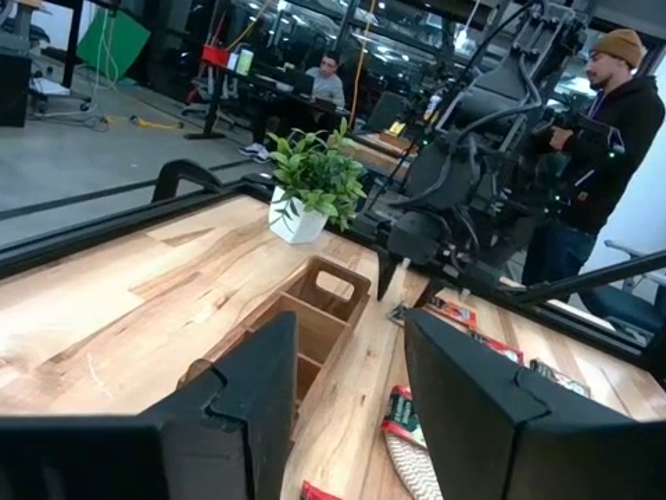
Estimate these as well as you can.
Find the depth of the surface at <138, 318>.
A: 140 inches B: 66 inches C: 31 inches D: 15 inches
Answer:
D
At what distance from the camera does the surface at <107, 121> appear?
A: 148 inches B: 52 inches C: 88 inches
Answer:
A
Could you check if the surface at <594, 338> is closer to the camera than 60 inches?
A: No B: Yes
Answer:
B
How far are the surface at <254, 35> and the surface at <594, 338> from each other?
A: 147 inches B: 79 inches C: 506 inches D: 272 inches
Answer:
A
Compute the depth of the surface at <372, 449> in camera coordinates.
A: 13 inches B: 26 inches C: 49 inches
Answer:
A
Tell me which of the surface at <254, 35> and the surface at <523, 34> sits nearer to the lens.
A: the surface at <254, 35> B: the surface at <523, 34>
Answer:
B
